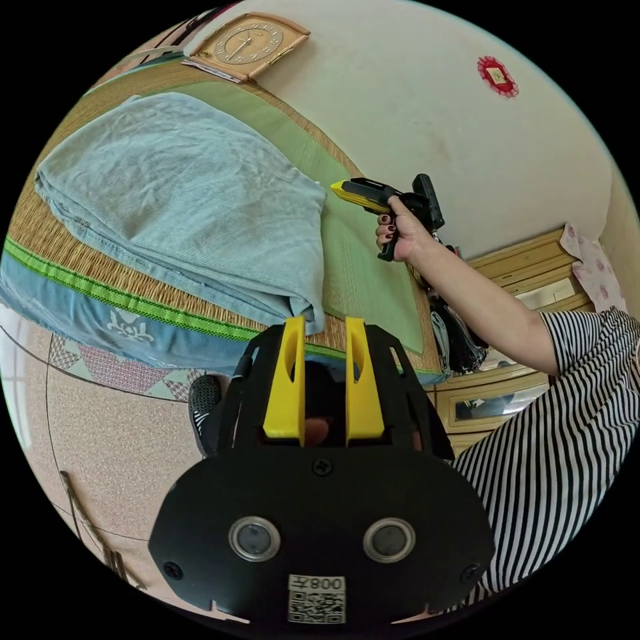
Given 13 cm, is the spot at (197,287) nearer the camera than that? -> no
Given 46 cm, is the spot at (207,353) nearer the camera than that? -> yes
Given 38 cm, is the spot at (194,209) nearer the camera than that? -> yes
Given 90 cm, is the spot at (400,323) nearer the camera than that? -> yes
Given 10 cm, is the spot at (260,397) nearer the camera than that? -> yes
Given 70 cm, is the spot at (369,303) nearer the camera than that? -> yes
